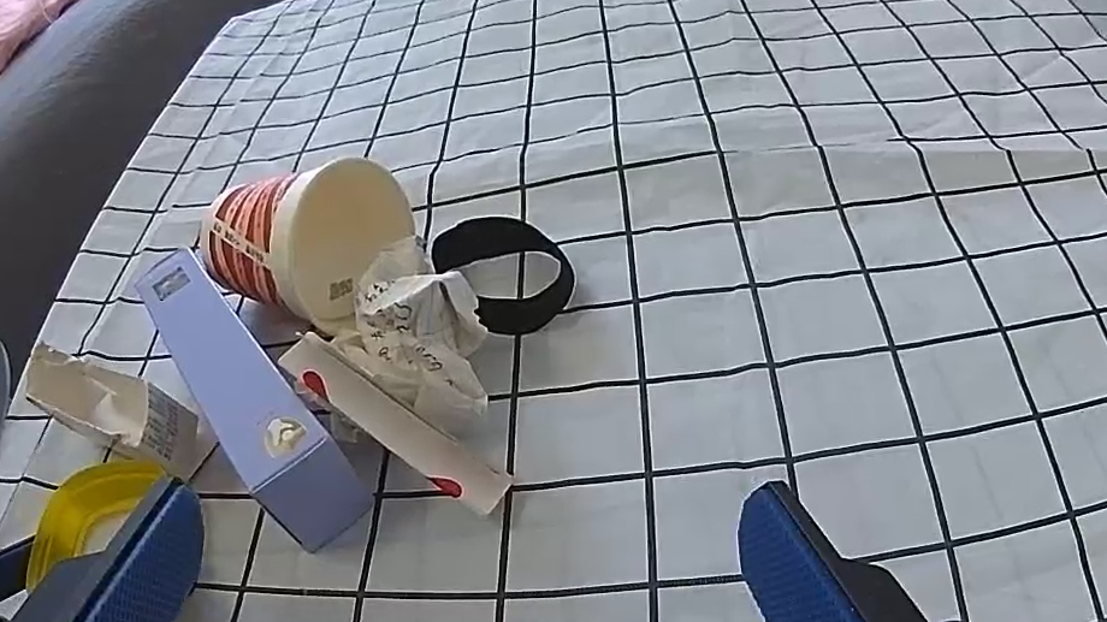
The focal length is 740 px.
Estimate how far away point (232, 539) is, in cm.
25.3
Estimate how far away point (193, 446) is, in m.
0.278
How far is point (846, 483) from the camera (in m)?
0.204
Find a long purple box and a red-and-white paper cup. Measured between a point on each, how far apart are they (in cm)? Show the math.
Long purple box: pixel (301, 478), depth ≈ 22.1 cm
Red-and-white paper cup: pixel (294, 238), depth ≈ 26.9 cm
Offset across the image ≈ 7.9 cm
Depth offset = 26.9 - 22.1 = 4.8 cm
Total distance = sqrt(offset across the image^2 + depth offset^2) = sqrt(7.9^2 + 4.8^2) = 9.2 cm
